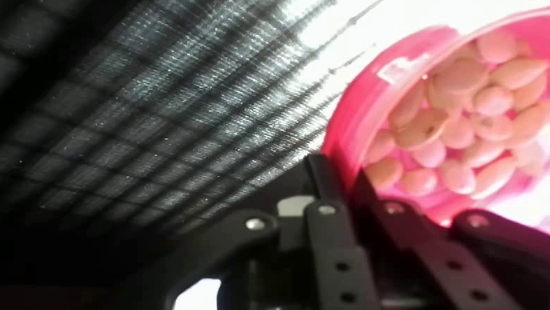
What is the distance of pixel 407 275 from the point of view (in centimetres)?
10.9

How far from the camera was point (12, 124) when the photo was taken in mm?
451

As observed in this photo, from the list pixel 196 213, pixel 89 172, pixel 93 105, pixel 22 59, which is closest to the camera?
pixel 22 59

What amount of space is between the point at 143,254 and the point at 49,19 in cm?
56.5

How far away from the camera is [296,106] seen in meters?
0.59

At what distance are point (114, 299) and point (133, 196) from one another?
1.918 ft

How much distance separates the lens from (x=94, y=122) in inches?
19.25

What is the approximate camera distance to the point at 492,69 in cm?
18.8

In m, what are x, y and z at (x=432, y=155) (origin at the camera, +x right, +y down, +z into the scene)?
(0.059, 0.000, 0.198)

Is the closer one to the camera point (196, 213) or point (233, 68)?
point (233, 68)

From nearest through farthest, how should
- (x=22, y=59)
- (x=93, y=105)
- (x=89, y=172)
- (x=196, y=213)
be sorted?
(x=22, y=59) → (x=93, y=105) → (x=89, y=172) → (x=196, y=213)

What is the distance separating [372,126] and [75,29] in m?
0.30

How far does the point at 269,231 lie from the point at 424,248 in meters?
0.03

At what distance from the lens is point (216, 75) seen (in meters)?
0.49

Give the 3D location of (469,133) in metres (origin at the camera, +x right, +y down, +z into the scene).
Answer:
(0.073, -0.008, 0.198)

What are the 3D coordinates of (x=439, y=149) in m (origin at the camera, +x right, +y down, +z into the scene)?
(0.062, -0.002, 0.198)

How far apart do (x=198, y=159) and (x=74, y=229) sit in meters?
0.21

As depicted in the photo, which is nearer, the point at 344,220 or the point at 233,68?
the point at 344,220

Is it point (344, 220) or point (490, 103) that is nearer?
point (344, 220)

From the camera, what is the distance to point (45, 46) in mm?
383

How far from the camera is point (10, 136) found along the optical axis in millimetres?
464

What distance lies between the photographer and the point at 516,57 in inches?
7.36

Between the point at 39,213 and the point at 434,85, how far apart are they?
21.99 inches
